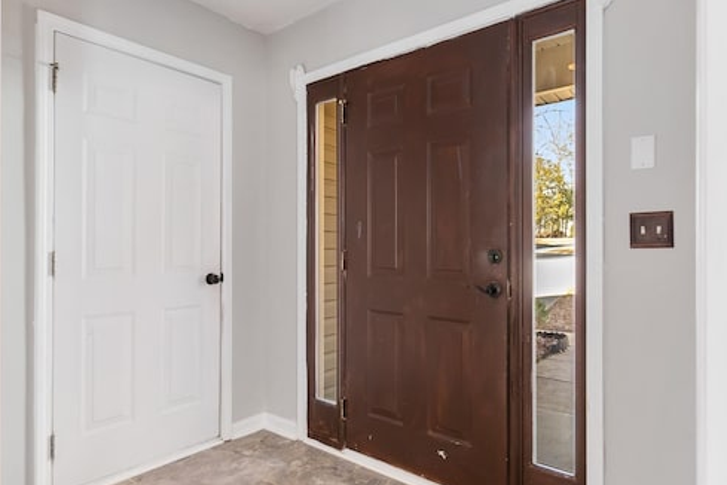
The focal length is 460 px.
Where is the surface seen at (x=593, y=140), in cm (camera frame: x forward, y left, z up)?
(170, -84, 37)

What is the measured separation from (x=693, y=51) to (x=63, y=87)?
8.19 ft

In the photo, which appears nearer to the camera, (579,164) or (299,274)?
(579,164)

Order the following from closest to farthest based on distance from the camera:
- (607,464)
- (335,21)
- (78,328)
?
(607,464) → (78,328) → (335,21)

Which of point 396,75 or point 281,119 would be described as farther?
point 281,119

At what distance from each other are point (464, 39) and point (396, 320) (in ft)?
4.38

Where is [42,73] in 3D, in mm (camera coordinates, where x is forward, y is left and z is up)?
(2038, 1392, 730)

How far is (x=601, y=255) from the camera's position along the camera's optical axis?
168cm

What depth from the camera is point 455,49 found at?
6.88 feet

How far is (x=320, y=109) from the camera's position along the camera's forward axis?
2686 millimetres

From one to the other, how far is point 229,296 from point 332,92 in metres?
1.32

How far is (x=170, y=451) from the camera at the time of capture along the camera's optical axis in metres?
2.45

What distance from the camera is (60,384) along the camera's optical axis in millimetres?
2076

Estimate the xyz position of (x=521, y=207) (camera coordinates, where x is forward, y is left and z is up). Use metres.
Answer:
(1.88, -0.64, 0.14)

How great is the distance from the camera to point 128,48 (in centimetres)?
234

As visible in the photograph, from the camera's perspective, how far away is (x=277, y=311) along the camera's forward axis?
287 cm

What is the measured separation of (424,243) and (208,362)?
1.45 m

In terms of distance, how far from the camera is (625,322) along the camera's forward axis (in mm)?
1638

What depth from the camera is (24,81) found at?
1994 mm

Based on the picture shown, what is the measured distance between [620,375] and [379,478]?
1249 millimetres

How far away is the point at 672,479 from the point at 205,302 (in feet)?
7.56

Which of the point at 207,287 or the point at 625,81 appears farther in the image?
the point at 207,287

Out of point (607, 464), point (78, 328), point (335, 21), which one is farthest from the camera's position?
point (335, 21)
